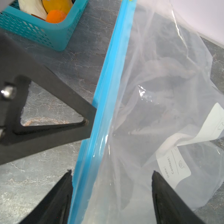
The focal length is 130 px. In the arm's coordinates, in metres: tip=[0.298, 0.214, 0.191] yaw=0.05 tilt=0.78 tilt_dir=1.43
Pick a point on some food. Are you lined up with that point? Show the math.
Food: at (56, 16)
Spot straight below the gripper: (94, 160)
Gap right in the image ≈ -0.090 m
Gap up in the image ≈ 0.251 m
Image right, in the arm's axes = (cos(yaw), sin(yaw)) = (cos(0.05), sin(0.05)) = (0.999, 0.050)
Image up, in the arm's axes = (-sin(yaw), cos(yaw)) = (-0.050, 0.999)
Move = gap right × image right + gap up × image up = -0.090 × (0.999, 0.050) + 0.251 × (-0.050, 0.999) = (-0.102, 0.246) m
New position = tip + move = (0.298, 0.214) + (-0.102, 0.246) = (0.196, 0.460) m
Distance to move = √((-0.102)² + 0.246²) = 0.266 m
Lined up (within 0.02 m)? 0.266 ≥ 0.02, so no
